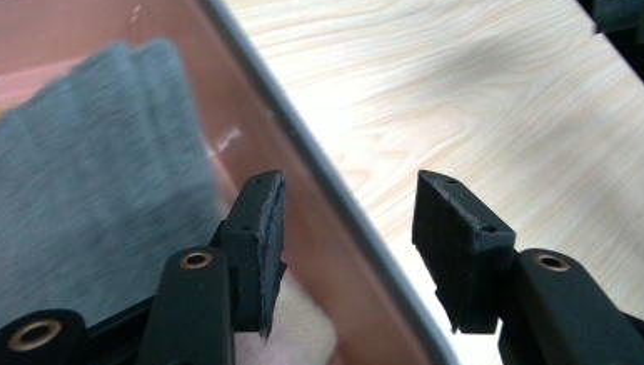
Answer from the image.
Next: depth of pixel (588, 249) minus depth of pixel (77, 160).
[A] 0.197 metres
[B] 0.139 metres
A
What depth would a depth sensor at the camera report for pixel (332, 114)?
[A] 0.597 metres
[B] 0.180 metres
[C] 0.268 metres
[D] 0.400 metres
C
Find the distance between pixel (252, 217) and the camera.
[A] 0.121 metres
[B] 0.077 metres
[C] 0.049 metres
B
